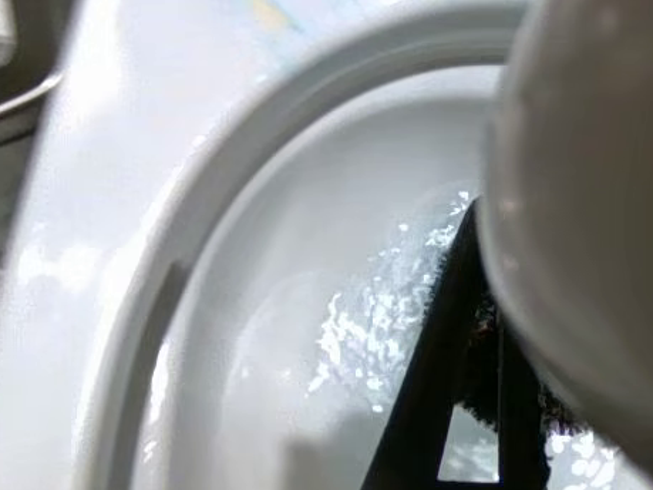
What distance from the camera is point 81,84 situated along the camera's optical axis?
35.7 cm

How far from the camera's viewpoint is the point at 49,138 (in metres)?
0.355

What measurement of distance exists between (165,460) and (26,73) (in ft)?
0.702

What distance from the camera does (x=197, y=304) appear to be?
0.404m

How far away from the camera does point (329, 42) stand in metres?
0.353

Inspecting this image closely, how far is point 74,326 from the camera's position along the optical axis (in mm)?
341

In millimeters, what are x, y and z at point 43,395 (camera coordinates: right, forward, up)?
(-94, 337, -51)

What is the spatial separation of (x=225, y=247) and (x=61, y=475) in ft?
0.392

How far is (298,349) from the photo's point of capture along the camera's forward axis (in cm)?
45.8

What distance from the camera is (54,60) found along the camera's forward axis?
1.606 ft

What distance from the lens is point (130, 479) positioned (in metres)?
0.371

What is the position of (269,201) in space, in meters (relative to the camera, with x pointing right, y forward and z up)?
(-0.023, 0.418, 0.020)

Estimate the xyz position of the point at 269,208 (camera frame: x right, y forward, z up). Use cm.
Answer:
(-2.3, 42.1, 1.7)

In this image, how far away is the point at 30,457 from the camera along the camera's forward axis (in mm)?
333

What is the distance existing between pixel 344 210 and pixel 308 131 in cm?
5.5
